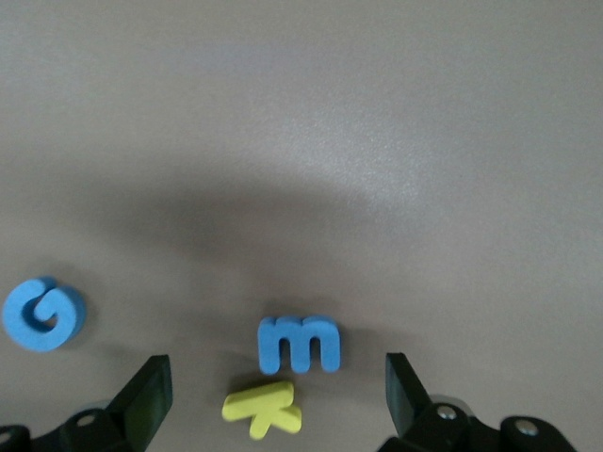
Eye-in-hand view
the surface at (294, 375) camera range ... 0.171 m
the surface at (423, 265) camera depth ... 0.165 m
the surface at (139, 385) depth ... 0.124 m
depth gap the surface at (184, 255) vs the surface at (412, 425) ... 0.063 m
